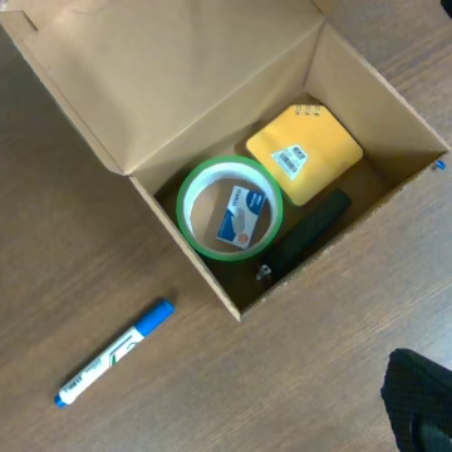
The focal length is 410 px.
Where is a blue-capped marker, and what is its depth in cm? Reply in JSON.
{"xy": [158, 314], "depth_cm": 37.4}
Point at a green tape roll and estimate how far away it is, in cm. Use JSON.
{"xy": [234, 167], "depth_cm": 35.8}
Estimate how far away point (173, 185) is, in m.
0.39
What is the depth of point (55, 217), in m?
0.41
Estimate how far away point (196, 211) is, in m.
0.39
